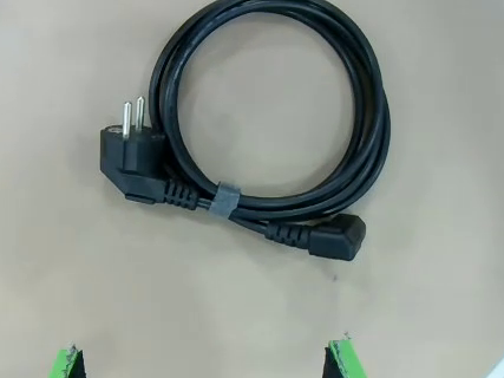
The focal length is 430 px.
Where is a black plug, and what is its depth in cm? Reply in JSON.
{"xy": [130, 152], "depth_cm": 22.4}
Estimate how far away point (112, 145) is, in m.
0.224
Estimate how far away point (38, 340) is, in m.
0.254
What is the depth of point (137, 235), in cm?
25.4
